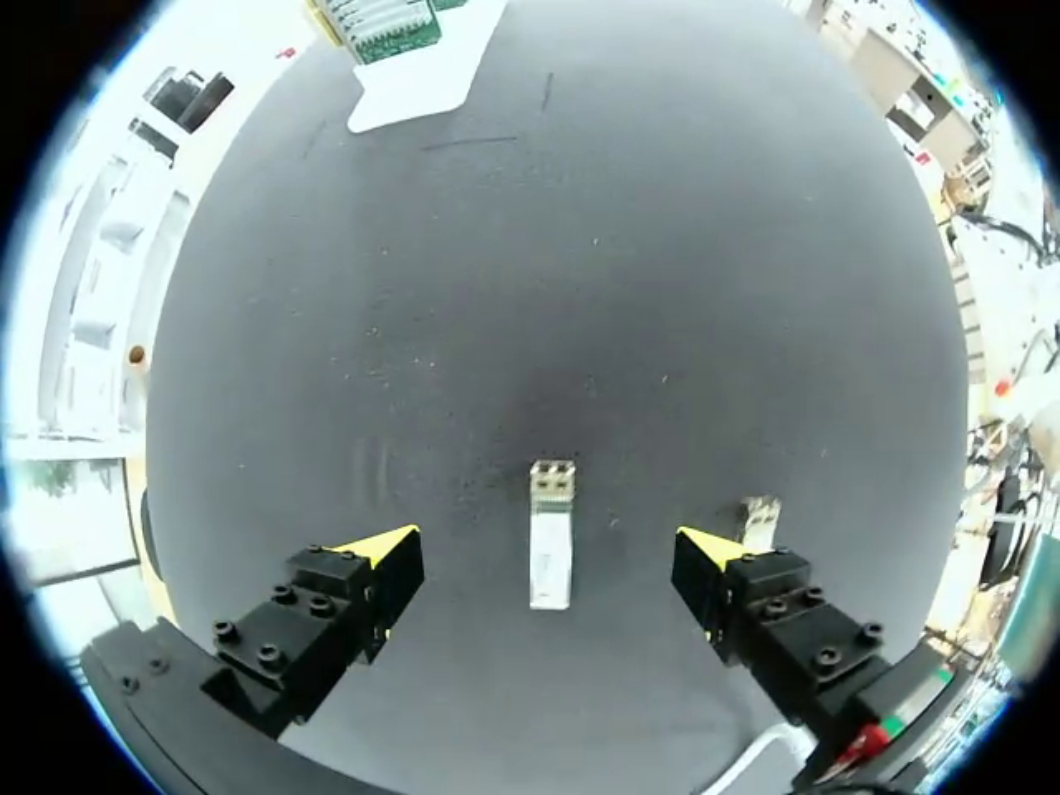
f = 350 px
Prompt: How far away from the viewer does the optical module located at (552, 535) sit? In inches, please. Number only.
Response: 4.7

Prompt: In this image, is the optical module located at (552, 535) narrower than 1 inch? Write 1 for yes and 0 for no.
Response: 1

